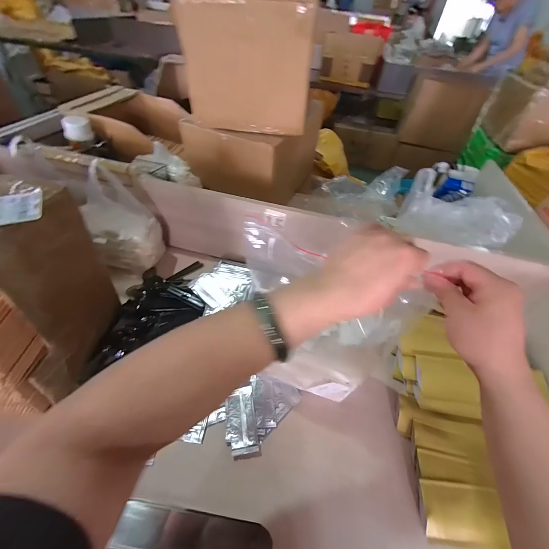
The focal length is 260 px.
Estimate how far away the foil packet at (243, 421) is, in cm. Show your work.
Edge pixels: (235, 390), (245, 458)
Physical size ~ 12.6 cm
Size in the image = sqrt((245 - 235)**2 + (458 - 390)**2) = 69 px
Distance = focal length * physical size / size in the image = 260 * 12.6 / 69 = 47.5 cm
